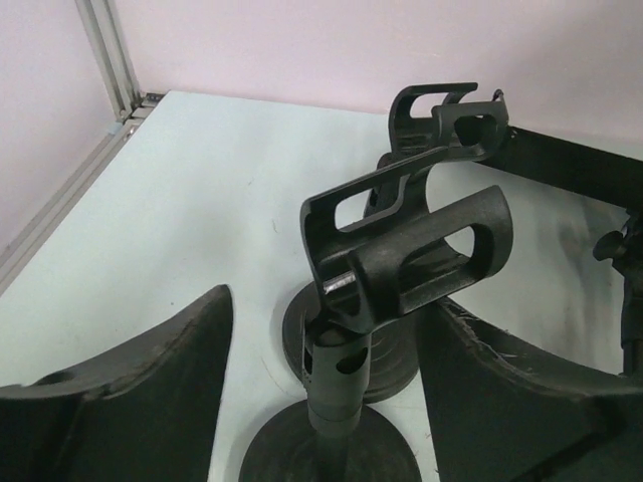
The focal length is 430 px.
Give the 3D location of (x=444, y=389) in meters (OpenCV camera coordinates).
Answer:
(0.031, 0.037, 0.108)

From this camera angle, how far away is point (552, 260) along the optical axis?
1.350 ft

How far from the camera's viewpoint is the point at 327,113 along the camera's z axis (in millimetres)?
572

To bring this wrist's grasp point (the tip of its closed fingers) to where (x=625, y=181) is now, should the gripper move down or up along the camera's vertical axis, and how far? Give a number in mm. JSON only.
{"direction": "up", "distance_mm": 61}

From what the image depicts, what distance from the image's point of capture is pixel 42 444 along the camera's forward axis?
2.09 inches

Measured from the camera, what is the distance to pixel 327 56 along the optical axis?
53.5 centimetres

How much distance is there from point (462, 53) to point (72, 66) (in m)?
0.462

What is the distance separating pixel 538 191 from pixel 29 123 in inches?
22.02

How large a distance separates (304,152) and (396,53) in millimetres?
164

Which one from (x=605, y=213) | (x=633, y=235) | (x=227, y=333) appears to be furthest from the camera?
(x=605, y=213)

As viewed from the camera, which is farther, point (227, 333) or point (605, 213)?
point (605, 213)

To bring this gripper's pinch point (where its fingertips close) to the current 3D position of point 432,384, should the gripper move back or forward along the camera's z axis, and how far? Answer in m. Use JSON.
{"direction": "back", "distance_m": 0.029}

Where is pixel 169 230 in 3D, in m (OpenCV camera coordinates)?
(-0.147, -0.010, 0.417)

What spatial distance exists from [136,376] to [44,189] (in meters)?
0.508

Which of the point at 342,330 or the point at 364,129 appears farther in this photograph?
the point at 364,129

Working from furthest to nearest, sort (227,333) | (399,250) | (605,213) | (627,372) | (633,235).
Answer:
(605,213) > (633,235) > (627,372) > (227,333) > (399,250)

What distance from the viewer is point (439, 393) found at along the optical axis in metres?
0.112

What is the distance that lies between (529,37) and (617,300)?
11.96 inches

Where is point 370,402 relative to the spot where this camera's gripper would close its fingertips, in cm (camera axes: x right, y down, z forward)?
(3.5, 9.7, 15.7)

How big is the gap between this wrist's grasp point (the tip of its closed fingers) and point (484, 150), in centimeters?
11.7

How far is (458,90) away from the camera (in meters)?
0.213

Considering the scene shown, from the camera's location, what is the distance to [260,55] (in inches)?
21.60

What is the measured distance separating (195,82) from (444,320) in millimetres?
574

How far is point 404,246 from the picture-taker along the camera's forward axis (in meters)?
0.106

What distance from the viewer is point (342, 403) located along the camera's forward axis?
0.496ft

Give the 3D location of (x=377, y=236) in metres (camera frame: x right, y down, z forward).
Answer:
(0.014, -0.001, 0.110)

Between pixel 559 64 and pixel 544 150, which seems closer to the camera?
pixel 544 150
